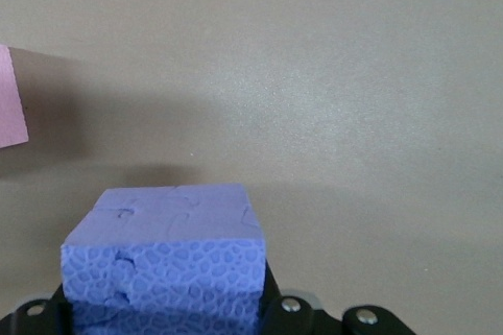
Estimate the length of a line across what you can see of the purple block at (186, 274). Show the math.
Physical size ~ 5.9 cm
Endpoints: (63, 274), (264, 274)
Apparent size = 264 - 63 = 201 px
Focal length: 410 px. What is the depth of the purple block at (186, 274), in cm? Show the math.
Depth = focal length * physical size / apparent size = 410 * 5.9 / 201 = 12.0 cm
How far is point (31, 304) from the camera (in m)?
0.11
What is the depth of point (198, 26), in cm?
24.1
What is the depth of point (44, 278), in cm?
24.4
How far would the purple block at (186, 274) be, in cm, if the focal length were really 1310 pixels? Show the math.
Depth = focal length * physical size / apparent size = 1310 * 5.9 / 201 = 38.5 cm
